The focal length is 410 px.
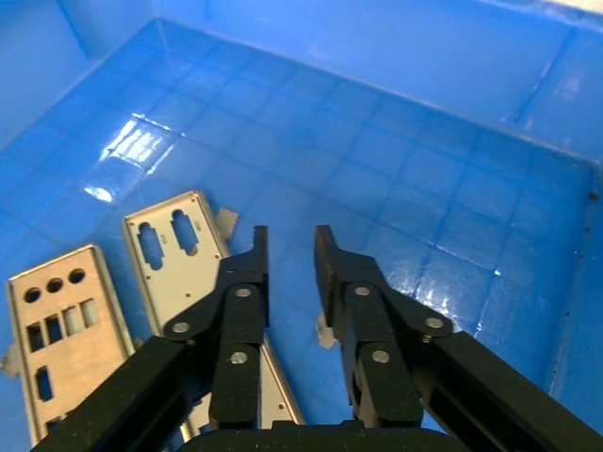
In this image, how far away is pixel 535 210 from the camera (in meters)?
0.229

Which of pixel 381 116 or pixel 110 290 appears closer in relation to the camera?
pixel 110 290

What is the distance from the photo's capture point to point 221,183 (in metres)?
0.233

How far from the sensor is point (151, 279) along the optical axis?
7.76 inches

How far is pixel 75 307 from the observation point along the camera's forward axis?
185mm

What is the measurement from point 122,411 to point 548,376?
0.589 ft

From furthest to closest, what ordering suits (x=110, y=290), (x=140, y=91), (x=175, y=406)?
1. (x=140, y=91)
2. (x=110, y=290)
3. (x=175, y=406)

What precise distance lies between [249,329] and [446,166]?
18.2cm

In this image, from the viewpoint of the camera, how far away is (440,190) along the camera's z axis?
235mm

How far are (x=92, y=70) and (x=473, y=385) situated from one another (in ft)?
0.992

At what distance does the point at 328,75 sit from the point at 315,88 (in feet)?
0.050

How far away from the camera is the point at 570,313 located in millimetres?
199

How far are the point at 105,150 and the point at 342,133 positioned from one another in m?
0.146

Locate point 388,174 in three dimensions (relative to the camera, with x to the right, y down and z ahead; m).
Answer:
(0.049, -0.029, 0.240)

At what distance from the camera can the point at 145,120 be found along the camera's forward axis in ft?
0.843

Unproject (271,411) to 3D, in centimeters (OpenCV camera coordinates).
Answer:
(-1.3, 7.7, 16.8)

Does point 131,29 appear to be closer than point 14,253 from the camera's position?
No

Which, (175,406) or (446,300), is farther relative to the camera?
(446,300)

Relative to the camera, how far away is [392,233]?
0.219m

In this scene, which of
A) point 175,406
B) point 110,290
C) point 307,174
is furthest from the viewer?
point 307,174

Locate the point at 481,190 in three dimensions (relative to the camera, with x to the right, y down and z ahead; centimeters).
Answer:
(9.9, -1.9, 23.5)

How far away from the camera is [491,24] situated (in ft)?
0.721
